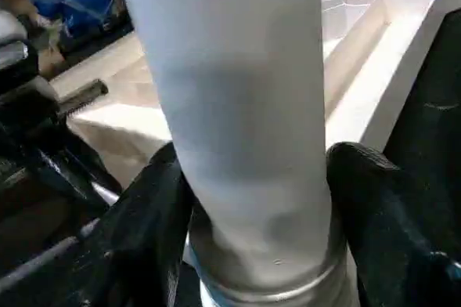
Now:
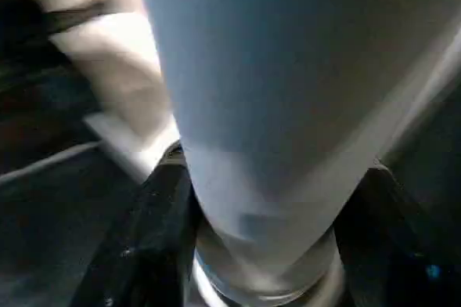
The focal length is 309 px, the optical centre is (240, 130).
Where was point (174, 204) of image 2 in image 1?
on the gripper
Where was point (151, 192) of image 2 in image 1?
on the gripper
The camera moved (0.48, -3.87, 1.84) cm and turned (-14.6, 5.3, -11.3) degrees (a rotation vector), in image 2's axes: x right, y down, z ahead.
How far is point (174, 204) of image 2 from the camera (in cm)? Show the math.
In image 1: it moves with the camera, so can't triangulate
Depth ≈ 7.2 cm
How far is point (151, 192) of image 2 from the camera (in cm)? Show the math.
In image 1: it moves with the camera, so can't triangulate
Depth ≈ 7.5 cm
